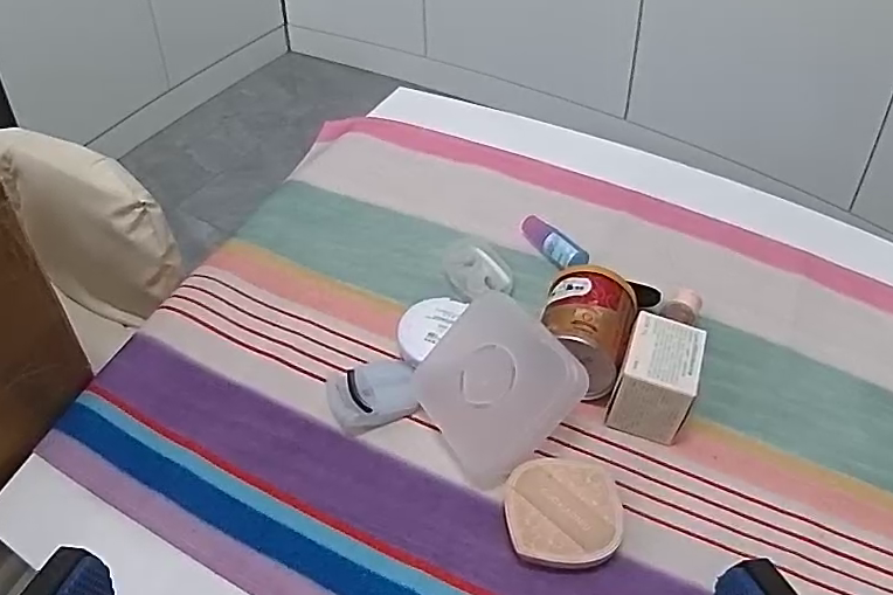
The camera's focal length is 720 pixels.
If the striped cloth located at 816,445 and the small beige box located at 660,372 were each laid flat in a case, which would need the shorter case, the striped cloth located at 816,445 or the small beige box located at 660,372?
the small beige box
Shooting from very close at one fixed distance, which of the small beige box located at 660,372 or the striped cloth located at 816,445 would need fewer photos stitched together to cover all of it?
the small beige box
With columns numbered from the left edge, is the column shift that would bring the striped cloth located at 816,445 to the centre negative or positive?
negative
